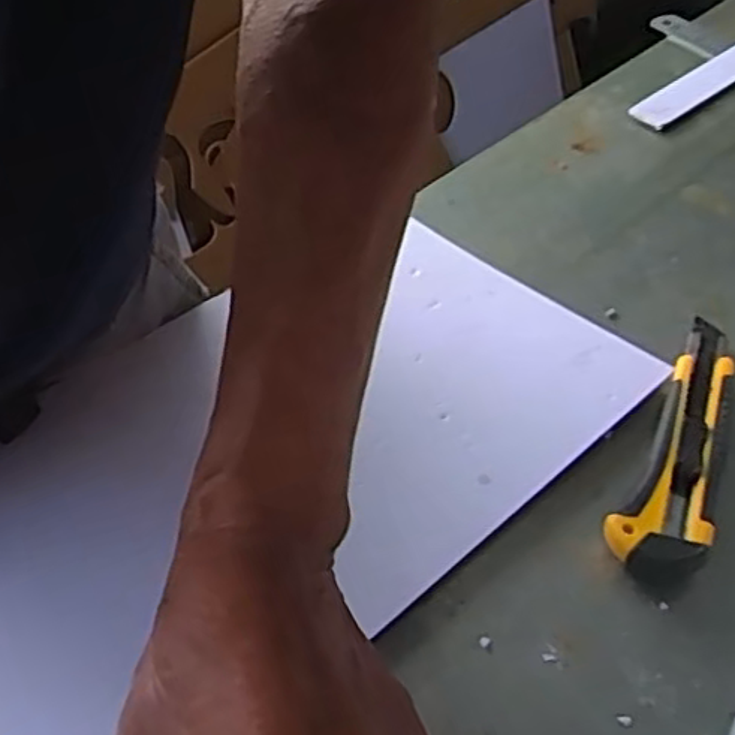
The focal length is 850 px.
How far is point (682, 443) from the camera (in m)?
0.412
